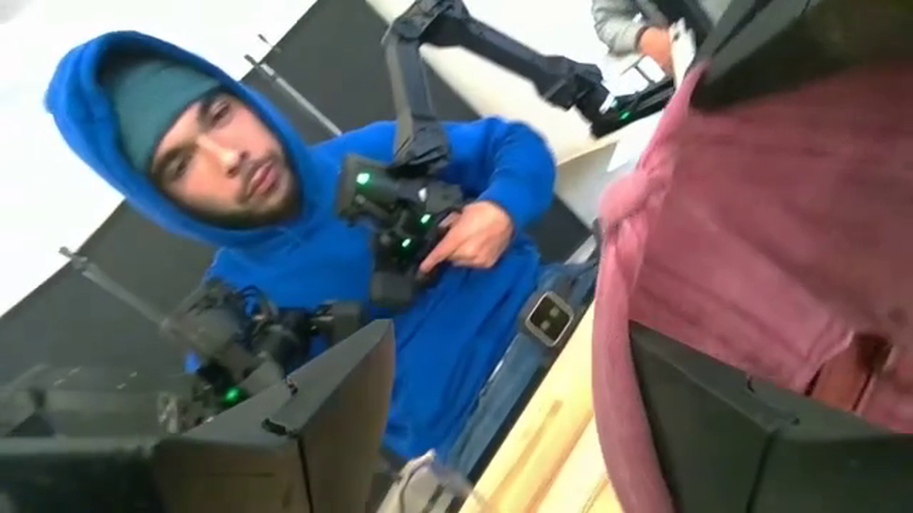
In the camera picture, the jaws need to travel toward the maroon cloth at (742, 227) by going up.
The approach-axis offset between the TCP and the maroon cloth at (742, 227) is 3.9 cm.
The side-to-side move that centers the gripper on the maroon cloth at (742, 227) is 7.4 cm right.
